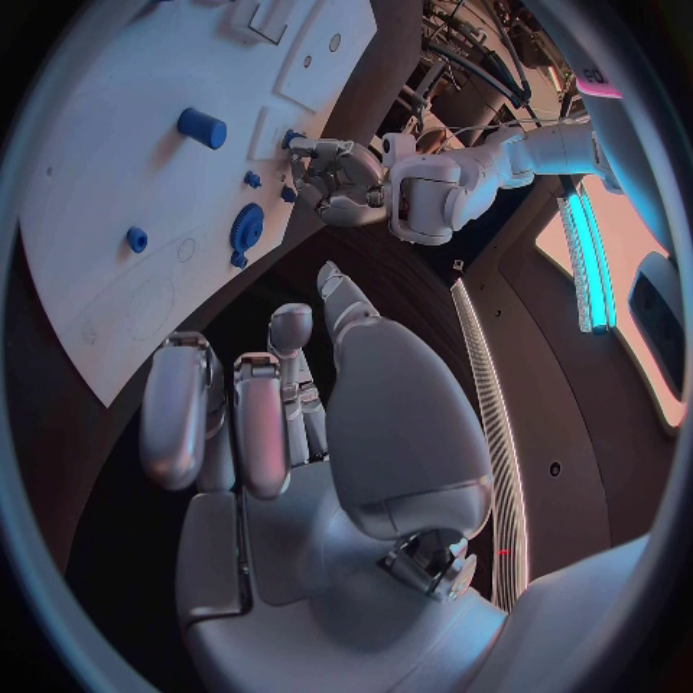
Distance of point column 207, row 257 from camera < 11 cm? No.
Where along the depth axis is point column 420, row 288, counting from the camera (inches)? Estimated at 74.5 in.
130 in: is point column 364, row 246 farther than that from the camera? No.
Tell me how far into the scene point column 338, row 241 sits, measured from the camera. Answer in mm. Roughly 1425 mm from the viewpoint.
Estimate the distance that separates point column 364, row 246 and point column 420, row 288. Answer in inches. About 27.8 in apart.
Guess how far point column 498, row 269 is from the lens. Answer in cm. About 182.5 cm.
